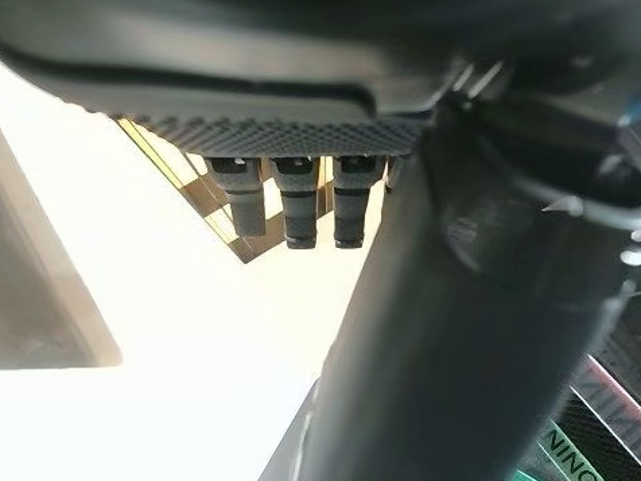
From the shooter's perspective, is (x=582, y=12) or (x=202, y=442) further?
(x=202, y=442)

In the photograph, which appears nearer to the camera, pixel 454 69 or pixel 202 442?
pixel 454 69

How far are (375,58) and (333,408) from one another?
56 millimetres

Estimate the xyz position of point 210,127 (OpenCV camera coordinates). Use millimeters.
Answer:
(-18, -18, 70)

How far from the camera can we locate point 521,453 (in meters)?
0.064

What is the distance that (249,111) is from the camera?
64mm

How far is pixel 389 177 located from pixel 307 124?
6.9 centimetres

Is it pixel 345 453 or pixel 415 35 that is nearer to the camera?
pixel 415 35

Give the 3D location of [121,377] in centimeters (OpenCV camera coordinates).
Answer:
(-11.2, 7.9, 23.3)

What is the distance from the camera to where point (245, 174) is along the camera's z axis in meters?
0.126

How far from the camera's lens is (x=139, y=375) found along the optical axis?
0.252 meters

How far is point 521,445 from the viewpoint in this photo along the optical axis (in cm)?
6.3

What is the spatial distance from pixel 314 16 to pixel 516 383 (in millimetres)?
55

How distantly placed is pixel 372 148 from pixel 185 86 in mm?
32

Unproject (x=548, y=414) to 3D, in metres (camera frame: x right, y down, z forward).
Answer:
(0.036, 0.027, 0.061)

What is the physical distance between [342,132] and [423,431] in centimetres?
5.1

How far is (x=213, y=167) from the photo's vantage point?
0.395 ft

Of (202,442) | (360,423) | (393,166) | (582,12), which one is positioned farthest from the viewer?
(202,442)

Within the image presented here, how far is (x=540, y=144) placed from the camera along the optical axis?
0.053m

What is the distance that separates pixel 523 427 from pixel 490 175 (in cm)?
4.1

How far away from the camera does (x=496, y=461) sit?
0.212 feet

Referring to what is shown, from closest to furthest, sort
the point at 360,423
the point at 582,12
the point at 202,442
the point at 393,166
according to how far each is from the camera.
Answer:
the point at 582,12
the point at 360,423
the point at 393,166
the point at 202,442

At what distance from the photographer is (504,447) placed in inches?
2.49
